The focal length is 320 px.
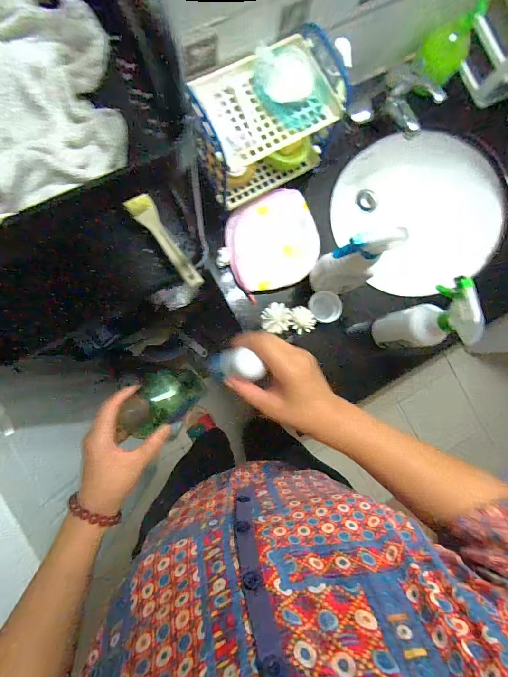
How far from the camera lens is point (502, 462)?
155.6 cm

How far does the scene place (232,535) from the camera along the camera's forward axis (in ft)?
0.890

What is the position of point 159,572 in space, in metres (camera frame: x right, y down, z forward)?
(-0.073, 0.182, 0.250)

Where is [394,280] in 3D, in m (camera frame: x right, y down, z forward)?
(0.362, -0.149, 0.837)

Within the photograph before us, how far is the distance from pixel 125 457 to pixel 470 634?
12.57 inches

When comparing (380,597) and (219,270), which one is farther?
(219,270)

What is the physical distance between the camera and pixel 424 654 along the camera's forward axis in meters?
0.177

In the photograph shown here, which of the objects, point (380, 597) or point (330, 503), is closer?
point (380, 597)

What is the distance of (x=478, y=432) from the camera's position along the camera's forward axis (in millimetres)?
1607

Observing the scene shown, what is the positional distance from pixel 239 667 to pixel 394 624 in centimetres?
9.4

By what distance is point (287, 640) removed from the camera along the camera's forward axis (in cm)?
18.9

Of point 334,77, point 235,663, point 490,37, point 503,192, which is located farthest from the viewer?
point 503,192

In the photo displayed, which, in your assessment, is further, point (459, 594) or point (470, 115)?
point (470, 115)

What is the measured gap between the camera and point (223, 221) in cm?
60.5

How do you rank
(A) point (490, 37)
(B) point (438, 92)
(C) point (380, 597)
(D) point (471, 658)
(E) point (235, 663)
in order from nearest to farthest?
(D) point (471, 658) < (E) point (235, 663) < (C) point (380, 597) < (B) point (438, 92) < (A) point (490, 37)

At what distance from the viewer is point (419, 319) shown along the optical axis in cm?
52.2

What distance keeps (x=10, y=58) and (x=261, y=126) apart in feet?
1.243

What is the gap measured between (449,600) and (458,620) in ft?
0.038

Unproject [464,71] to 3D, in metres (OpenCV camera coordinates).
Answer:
(0.459, -0.583, 0.713)

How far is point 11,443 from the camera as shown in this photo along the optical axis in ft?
1.696

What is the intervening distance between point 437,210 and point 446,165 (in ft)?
0.324

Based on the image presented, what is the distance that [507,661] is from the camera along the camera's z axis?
6.47 inches

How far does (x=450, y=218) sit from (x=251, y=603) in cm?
89.8
